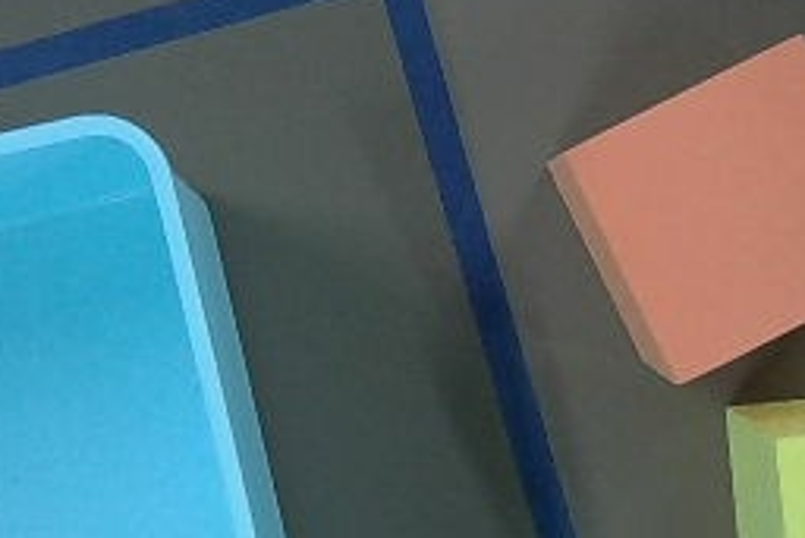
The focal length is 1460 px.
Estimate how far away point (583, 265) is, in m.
0.395
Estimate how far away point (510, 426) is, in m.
0.396
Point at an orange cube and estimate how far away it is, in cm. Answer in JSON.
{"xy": [727, 209], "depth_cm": 34.2}
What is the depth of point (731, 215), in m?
0.342
